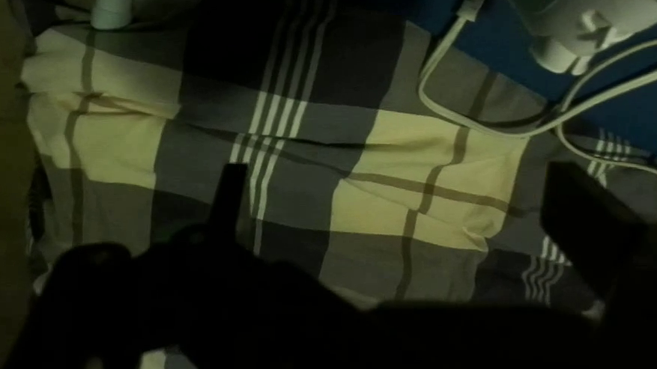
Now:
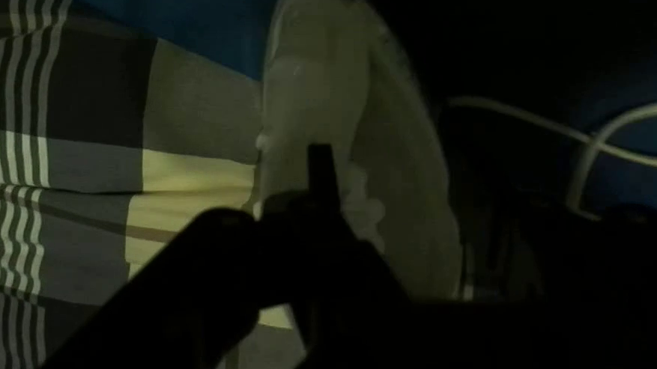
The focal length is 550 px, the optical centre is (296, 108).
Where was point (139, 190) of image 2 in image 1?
[363, 143]
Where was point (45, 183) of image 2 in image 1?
[293, 135]
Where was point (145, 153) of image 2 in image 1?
[380, 113]
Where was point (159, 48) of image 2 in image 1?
[410, 33]
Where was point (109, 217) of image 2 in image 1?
[337, 162]
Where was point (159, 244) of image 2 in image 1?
[372, 184]
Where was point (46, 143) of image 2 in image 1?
[305, 106]
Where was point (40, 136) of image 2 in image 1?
[303, 100]
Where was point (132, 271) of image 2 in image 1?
[335, 203]
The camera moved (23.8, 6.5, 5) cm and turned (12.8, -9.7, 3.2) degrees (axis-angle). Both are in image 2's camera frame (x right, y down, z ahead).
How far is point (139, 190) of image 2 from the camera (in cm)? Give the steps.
Match in image 1: (363, 143)
Lens distortion: small
Without the rotation = (363, 143) rotated by (-12.8, 9.7, -3.2) degrees = (471, 267)
Parallax in x = 471 − 139 = 332 px
Pixels from centre = 471 − 296 = 175 px
Depth = (focal length × move right − pixels from centre × move ahead) / parallax = (550 × 23.8 − 175 × 5) / 332 = (13090 − 875) / 332 = 12215 / 332 = 36.8 cm
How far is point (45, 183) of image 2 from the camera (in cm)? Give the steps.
Match in image 1: (293, 135)
Lens distortion: small
Without the rotation = (293, 135) rotated by (-12.8, 9.7, -3.2) degrees = (394, 261)
Parallax in x = 394 − 45 = 349 px
Pixels from centre = 394 − 296 = 98 px
Depth = (focal length × move right − pixels from centre × move ahead) / parallax = (550 × 23.8 − 98 × 5) / 349 = (13090 − 490) / 349 = 12600 / 349 = 36.1 cm
